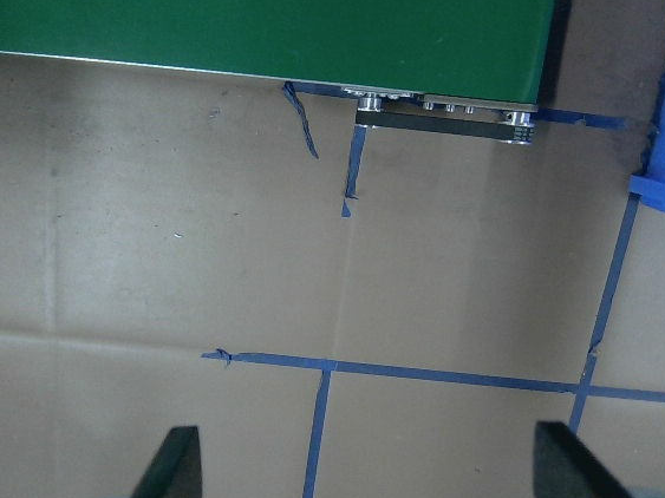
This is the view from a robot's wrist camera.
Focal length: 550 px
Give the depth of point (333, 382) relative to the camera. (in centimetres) I'd say 50.3 cm.
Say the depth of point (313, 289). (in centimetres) About 47.9 cm.
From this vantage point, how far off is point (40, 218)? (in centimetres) Around 45.5 cm.
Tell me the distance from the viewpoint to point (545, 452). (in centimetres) Around 13.9 cm.
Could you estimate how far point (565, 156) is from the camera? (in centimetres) The camera is 45.3 cm from point (565, 156).
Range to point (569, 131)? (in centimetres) That's 44.8 cm.
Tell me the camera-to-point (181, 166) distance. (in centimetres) That's 44.7 cm.
